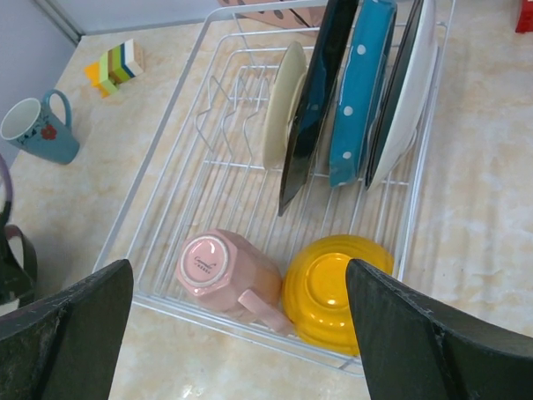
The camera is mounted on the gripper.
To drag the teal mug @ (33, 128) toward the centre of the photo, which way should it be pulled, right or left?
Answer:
right
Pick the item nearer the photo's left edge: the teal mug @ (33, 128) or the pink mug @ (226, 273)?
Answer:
the teal mug
